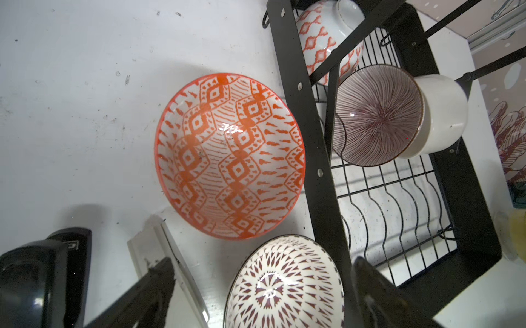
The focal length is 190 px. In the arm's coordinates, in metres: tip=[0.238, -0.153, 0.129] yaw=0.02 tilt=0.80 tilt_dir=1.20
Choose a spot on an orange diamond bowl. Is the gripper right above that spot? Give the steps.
Orange diamond bowl: at (230, 155)
Going straight down, the gripper lands at: (219, 238)
Error right in the picture ≈ 0.000 m
Error up in the picture ≈ 0.076 m
Picture right, in the arm's axes = (cos(yaw), sin(yaw)) = (cos(0.02), sin(0.02)) = (1.000, 0.020)
Picture up, in the arm's axes = (-sin(yaw), cos(yaw)) = (-0.020, 1.000)
Move = error right × picture right + error up × picture up = 0.000 × (1.000, 0.020) + 0.076 × (-0.020, 1.000) = (-0.002, 0.076) m
Target = tip + move = (0.238, -0.153) + (-0.002, 0.076) = (0.236, -0.077) m
Distance to move = √((-0.002)² + 0.076²) = 0.076 m
Lined up (within 0.02 m)? 0.076 ≥ 0.02, so no
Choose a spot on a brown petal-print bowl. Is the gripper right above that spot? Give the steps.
Brown petal-print bowl: at (284, 283)
Going straight down, the gripper lands at: (219, 238)
Error right in the picture ≈ 0.070 m
Error up in the picture ≈ -0.046 m
Picture right, in the arm's axes = (cos(yaw), sin(yaw)) = (cos(0.02), sin(0.02)) = (1.000, 0.020)
Picture up, in the arm's axes = (-sin(yaw), cos(yaw)) = (-0.020, 1.000)
Move = error right × picture right + error up × picture up = 0.070 × (1.000, 0.020) + (-0.046) × (-0.020, 1.000) = (0.071, -0.045) m
Target = tip + move = (0.238, -0.153) + (0.071, -0.045) = (0.309, -0.198) m
Distance to move = √(0.071² + (-0.045)²) = 0.084 m
Lined up (within 0.02 m)? 0.084 ≥ 0.02, so no
